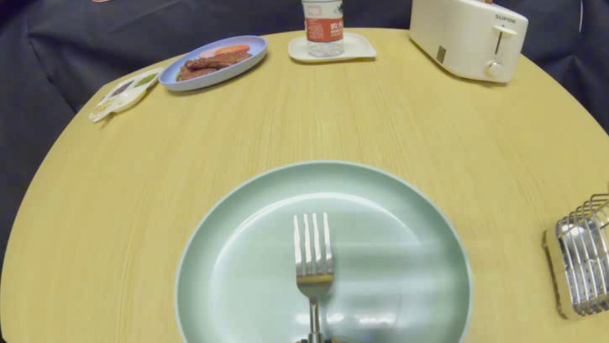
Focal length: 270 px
- distance from the pale green plate at (232, 296) to point (547, 231): 27.3 cm.
- d(the small blue plate at (213, 62), the counter at (114, 195)): 28.5 cm.
- camera-to-pale green plate at (232, 296) distance: 16.3 cm.
- point (134, 296) compared to the small blue plate at (213, 62), nearer: Point (134, 296).
- straight-line distance point (371, 277) to the fork at (313, 258): 4.3 cm.
- depth order the fork at (313, 258) vs the counter at (114, 195) - farther: The counter.
- depth at point (175, 143): 30.3 cm.
